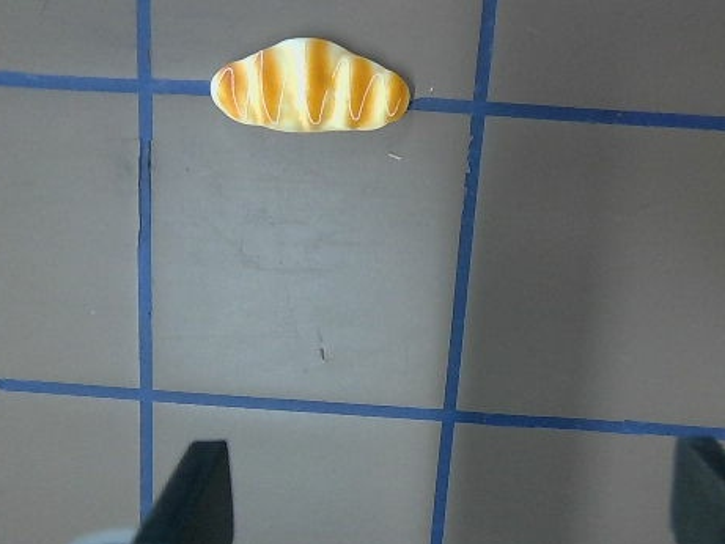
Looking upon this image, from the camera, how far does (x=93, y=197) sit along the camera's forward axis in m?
0.553

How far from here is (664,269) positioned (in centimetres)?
53.7

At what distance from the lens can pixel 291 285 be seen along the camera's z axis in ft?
1.832

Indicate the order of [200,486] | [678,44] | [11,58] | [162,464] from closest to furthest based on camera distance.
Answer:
[200,486] < [678,44] < [11,58] < [162,464]

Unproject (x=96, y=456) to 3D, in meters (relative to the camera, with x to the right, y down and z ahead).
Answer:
(-0.213, 0.149, 0.602)

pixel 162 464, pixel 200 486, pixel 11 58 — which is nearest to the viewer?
pixel 200 486

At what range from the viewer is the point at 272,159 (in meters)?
0.537

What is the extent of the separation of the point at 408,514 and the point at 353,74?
348 millimetres

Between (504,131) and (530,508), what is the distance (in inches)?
11.88

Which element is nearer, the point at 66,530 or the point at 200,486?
the point at 200,486

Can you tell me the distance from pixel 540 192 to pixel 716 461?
41.9cm

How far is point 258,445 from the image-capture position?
0.591 metres

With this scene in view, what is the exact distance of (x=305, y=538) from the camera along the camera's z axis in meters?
0.607

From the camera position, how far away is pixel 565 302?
548 mm

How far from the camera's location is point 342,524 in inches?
23.72

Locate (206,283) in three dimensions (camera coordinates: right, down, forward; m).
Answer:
(-0.117, 0.009, 0.562)

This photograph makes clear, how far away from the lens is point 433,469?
0.586 m

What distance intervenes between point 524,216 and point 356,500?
0.265 metres

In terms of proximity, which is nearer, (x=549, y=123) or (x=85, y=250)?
(x=549, y=123)

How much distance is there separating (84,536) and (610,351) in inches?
17.87

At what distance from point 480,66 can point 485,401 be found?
25.2cm

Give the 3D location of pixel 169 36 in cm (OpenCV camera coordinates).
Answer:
(-13.5, -16.5, 52.2)

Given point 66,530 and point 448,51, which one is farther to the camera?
point 66,530
